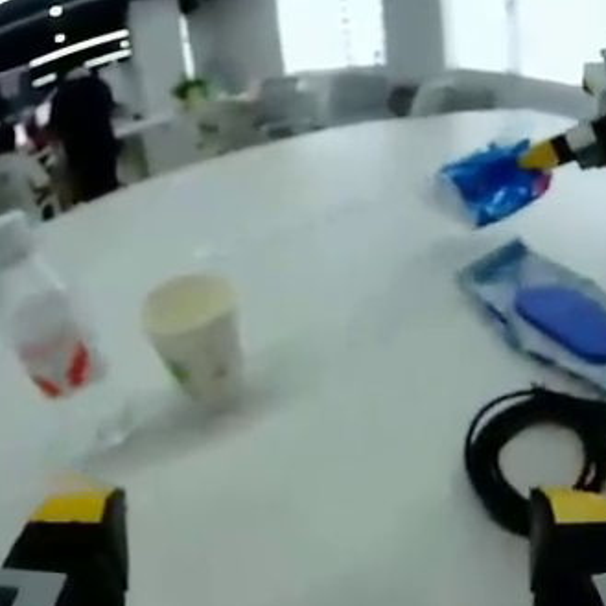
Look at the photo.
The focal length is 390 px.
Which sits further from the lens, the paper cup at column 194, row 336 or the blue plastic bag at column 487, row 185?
That's the blue plastic bag.
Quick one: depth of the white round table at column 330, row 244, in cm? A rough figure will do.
It's 46 cm away.
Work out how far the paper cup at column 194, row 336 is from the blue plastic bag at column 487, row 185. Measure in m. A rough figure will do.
It comes to 0.31 m.
